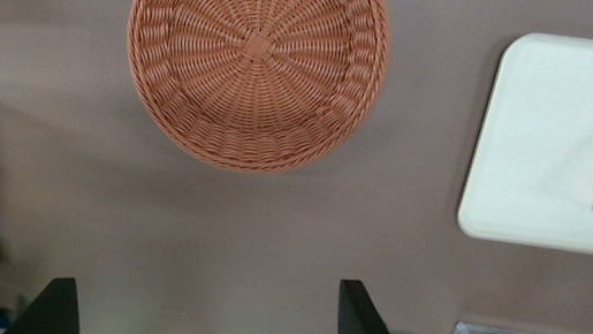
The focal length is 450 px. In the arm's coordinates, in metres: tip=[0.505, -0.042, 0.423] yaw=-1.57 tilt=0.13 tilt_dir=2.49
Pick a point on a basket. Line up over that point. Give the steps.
Basket: pixel (260, 27)
Going straight down, the gripper lands at: (258, 98)
Gap right in the picture ≈ 0.004 m
Gap up in the picture ≈ 0.087 m
Picture right, in the arm's axes = (cos(yaw), sin(yaw)) = (cos(-1.57), sin(-1.57)) = (0.001, -1.000)
Picture up, in the arm's axes = (-sin(yaw), cos(yaw)) = (1.000, 0.001)
Move = gap right × picture right + gap up × picture up = 0.004 × (0.001, -1.000) + 0.087 × (1.000, 0.001) = (0.087, -0.004) m
Goal = tip + move = (0.505, -0.042) + (0.087, -0.004) = (0.592, -0.046) m
Length of the move = √(0.087² + (-0.004)²) = 0.087 m
Lined up before the move (within 0.02 m)? 0.087 ≥ 0.02, so no
